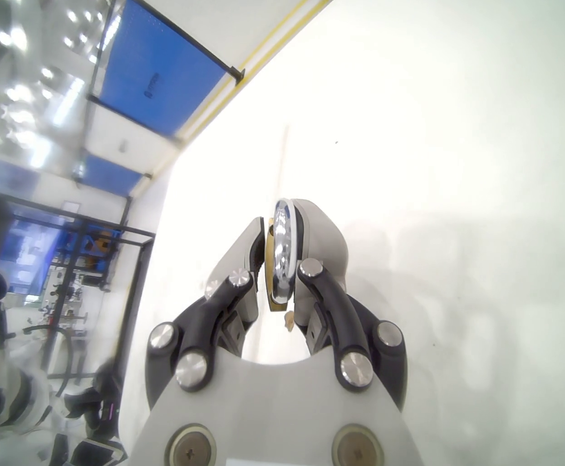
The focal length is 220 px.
Please tell me the depth of pixel (71,118) as seen from the camera. Measure in m. Answer in a sentence.
The distance between the camera and pixel (71,118) comes out to 2.613 meters.
Please tell me the depth of the padlock seen at (276,305) as seen from the camera. Measure in m. Answer in a sentence.
The distance between the camera and the padlock seen at (276,305) comes out to 0.107 meters.
Please tell me the depth of pixel (121,265) as seen from the camera. Measure in m. Answer in a sentence.
The distance between the camera and pixel (121,265) comes out to 2.850 meters.
Please tell me the depth of pixel (440,390) as seen from the camera. Measure in m. Answer in a sentence.
The distance between the camera and pixel (440,390) comes out to 0.095 meters.
Please tell me the depth of pixel (377,130) as seen from the camera. Measure in m. Answer in a sentence.
The distance between the camera and pixel (377,130) comes out to 0.150 meters.
Please tell me the depth of pixel (344,46) as seen from the camera. Measure in m. Answer in a sentence.
The distance between the camera and pixel (344,46) comes out to 0.196 meters.
From the camera, how far is pixel (391,277)? Measure in m. Tell me briefly.
Pixel (391,277) sits 0.121 meters from the camera.
distance from camera to pixel (125,8)? Measure in m. Answer in a sentence.
From where the picture was taken, pixel (125,8) is about 1.495 meters away.
